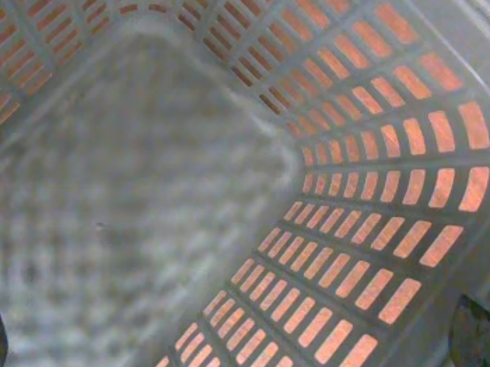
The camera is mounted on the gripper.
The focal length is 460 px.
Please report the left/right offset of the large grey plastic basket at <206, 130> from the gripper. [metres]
left: 0.023
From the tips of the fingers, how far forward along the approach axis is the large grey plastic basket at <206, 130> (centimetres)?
31.9
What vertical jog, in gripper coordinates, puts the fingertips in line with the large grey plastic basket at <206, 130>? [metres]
down: 0.087
